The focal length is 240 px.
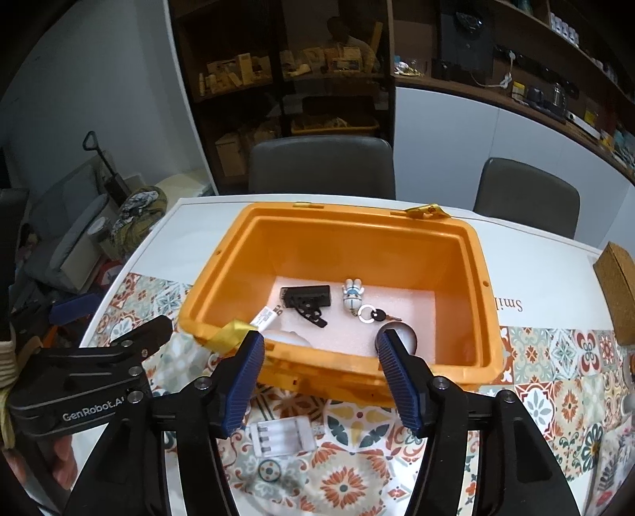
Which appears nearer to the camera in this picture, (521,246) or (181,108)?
(521,246)

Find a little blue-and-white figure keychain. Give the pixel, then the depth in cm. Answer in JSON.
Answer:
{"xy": [352, 298], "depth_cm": 33.2}

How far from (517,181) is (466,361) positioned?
0.516 meters

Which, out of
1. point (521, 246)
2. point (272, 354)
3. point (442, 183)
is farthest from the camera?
point (442, 183)

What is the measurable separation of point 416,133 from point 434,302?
0.678 metres

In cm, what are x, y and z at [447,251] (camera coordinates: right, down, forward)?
(16.1, -2.8, 28.1)

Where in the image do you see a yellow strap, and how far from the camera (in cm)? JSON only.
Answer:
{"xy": [230, 335], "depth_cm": 18.5}

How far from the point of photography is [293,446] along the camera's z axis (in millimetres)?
240

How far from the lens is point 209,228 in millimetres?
535

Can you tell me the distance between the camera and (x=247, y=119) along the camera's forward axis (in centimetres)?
107.1

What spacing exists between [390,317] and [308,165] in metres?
0.436

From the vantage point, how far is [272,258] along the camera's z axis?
0.369m

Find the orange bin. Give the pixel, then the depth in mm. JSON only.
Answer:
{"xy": [482, 278], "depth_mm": 205}

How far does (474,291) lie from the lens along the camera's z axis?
21.1cm

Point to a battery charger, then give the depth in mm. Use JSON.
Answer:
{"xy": [284, 437], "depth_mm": 248}

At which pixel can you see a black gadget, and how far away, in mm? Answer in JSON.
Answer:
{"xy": [306, 300], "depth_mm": 338}

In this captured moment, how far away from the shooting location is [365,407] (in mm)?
272

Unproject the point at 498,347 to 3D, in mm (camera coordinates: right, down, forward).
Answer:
(149, 62, 159)

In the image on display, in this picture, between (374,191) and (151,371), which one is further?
(374,191)

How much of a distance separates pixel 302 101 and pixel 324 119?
0.810 ft

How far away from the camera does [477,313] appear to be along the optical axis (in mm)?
196

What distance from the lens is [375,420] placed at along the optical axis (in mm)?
259
